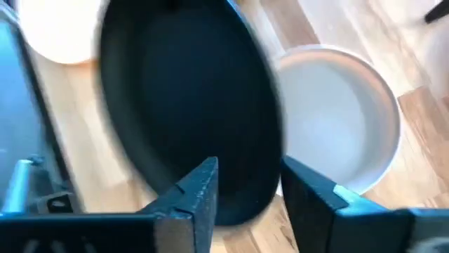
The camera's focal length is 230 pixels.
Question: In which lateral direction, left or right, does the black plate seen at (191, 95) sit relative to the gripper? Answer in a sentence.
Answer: The side of the gripper that the black plate seen at (191, 95) is on is the left.

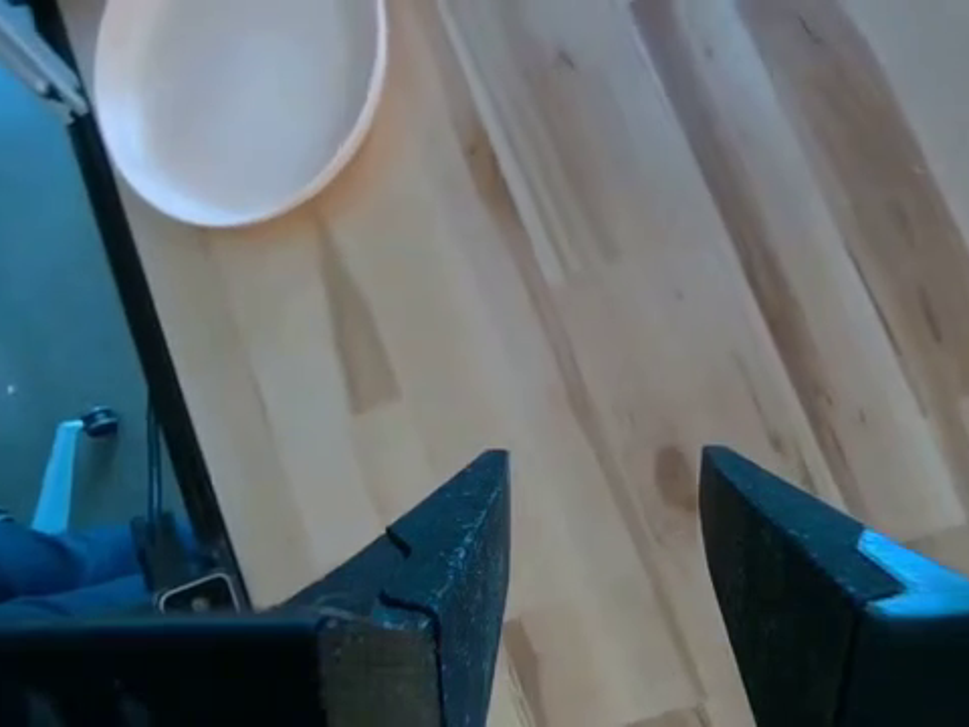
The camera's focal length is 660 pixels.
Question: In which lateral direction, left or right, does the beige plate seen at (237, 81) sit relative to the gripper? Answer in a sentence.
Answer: The side of the gripper that the beige plate seen at (237, 81) is on is the left.

